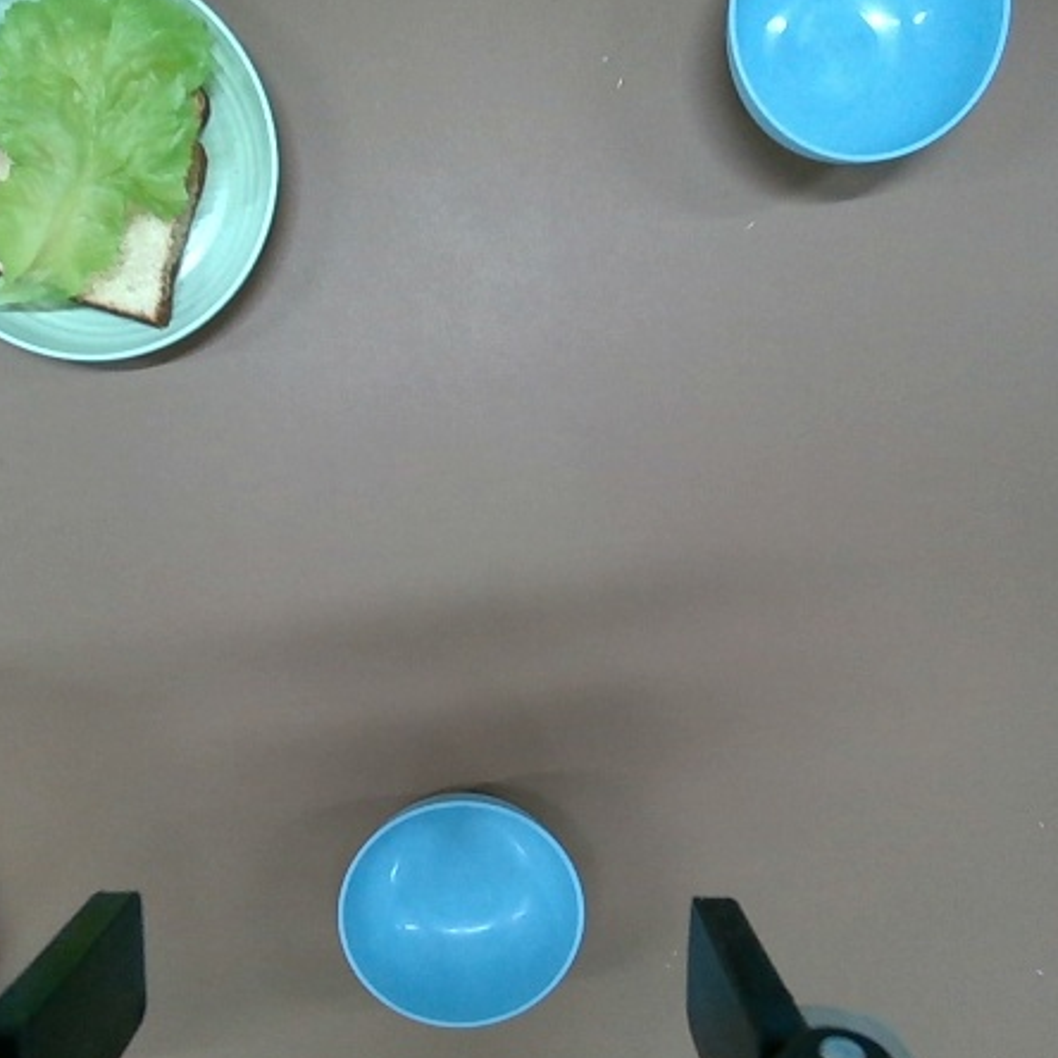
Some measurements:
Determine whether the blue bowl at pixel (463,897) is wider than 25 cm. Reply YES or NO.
NO

